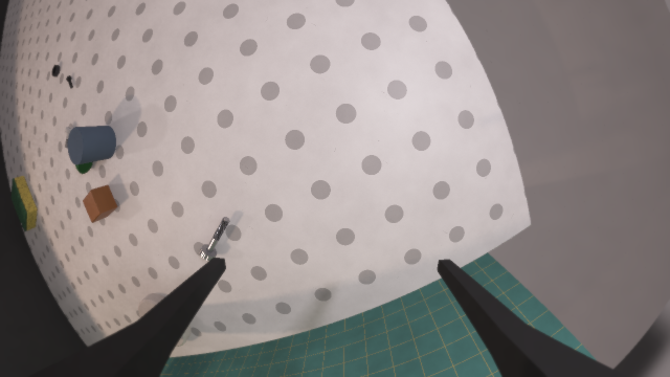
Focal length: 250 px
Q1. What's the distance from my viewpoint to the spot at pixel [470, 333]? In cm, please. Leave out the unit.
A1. 30.7

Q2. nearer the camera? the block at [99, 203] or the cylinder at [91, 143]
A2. cylinder

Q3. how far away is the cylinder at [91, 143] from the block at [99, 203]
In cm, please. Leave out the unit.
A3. 7.9

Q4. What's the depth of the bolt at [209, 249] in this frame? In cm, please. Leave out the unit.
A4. 24.3

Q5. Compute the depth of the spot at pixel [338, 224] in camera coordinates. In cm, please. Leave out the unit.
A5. 24.5

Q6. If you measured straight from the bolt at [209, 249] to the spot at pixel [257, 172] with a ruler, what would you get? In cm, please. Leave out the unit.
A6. 10.0

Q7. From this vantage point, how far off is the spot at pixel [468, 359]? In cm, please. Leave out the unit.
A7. 26.6

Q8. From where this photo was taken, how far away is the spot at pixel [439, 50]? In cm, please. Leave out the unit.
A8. 20.6

